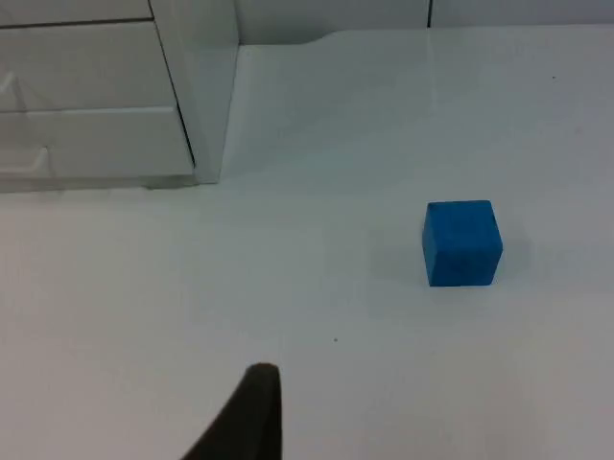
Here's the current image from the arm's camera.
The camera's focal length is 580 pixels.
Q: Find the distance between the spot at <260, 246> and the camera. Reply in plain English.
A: Seen from the camera, the spot at <260, 246> lies at a depth of 20.2 in.
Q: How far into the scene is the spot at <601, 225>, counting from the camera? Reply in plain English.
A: The distance between the camera and the spot at <601, 225> comes out to 19.8 in.
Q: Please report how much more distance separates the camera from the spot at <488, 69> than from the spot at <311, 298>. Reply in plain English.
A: With the spot at <311, 298> set to zero depth, the spot at <488, 69> sits at 7.3 in.
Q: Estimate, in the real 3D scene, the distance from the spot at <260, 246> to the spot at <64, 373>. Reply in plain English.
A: Going straight from the spot at <260, 246> to the spot at <64, 373> covers 7.3 in.
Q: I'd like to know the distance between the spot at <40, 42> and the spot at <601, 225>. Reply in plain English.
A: The distance of the spot at <40, 42> from the spot at <601, 225> is about 18.6 in.
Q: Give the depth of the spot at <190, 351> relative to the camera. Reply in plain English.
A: The estimated depth of the spot at <190, 351> from the camera is 17.7 in.
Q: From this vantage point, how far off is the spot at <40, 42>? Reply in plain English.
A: The distance from the camera to the spot at <40, 42> is 17.1 in.
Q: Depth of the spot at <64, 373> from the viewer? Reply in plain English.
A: The spot at <64, 373> appears at a camera distance of 17.6 in.
